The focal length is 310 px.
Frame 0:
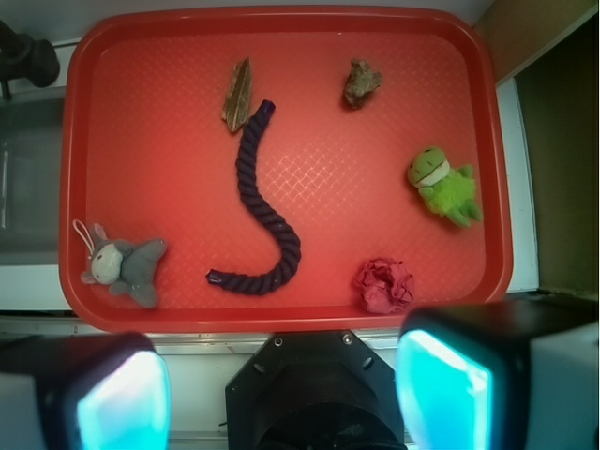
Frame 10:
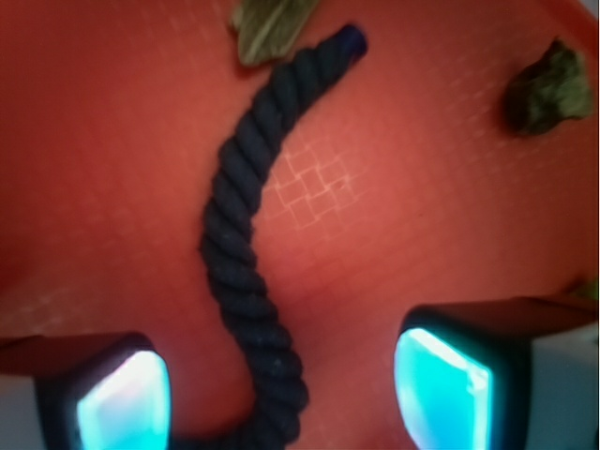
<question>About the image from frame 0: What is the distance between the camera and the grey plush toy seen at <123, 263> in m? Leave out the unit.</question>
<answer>0.246</answer>
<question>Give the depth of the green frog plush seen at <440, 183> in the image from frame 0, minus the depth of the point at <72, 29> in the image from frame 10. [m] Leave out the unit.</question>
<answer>0.148</answer>
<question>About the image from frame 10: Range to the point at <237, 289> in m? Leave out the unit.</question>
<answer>0.097</answer>
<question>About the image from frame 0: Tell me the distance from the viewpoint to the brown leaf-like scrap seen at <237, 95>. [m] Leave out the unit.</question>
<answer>0.271</answer>
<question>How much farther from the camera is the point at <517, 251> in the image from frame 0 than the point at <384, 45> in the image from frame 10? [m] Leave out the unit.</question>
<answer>0.164</answer>
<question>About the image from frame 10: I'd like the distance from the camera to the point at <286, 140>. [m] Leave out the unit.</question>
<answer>0.109</answer>
